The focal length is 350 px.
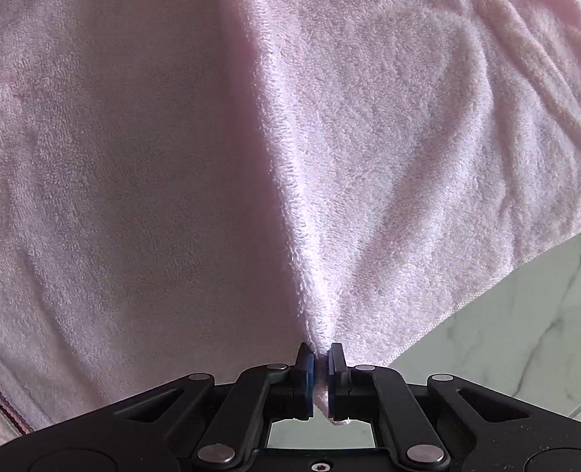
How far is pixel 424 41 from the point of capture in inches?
5.82

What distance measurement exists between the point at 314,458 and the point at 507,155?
0.176 meters

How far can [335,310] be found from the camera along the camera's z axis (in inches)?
5.74

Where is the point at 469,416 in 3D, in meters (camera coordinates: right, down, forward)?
(0.037, 0.038, 0.061)

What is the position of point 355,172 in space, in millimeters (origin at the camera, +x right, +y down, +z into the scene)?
(27, -27, 148)

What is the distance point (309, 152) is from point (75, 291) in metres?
0.133

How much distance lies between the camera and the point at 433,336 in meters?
0.168

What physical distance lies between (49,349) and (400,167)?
21.0 cm

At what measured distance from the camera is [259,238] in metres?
0.158

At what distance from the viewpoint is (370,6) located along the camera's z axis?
142 millimetres

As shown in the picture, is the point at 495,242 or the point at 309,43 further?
the point at 495,242

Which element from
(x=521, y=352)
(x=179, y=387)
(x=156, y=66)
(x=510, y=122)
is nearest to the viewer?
(x=179, y=387)

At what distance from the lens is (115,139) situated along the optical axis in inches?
5.64

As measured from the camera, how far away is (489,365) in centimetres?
18.4

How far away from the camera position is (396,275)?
0.501ft

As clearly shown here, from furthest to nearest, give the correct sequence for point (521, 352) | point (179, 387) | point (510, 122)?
point (521, 352) → point (510, 122) → point (179, 387)

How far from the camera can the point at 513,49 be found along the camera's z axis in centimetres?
15.3

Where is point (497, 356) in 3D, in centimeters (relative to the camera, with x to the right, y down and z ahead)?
(12.6, 7.2, 18.3)

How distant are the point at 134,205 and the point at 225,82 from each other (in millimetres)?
68

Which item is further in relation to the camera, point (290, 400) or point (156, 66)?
point (156, 66)

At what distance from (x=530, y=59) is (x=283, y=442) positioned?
264 mm

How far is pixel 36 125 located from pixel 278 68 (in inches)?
4.64

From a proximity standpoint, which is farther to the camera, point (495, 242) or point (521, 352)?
point (521, 352)
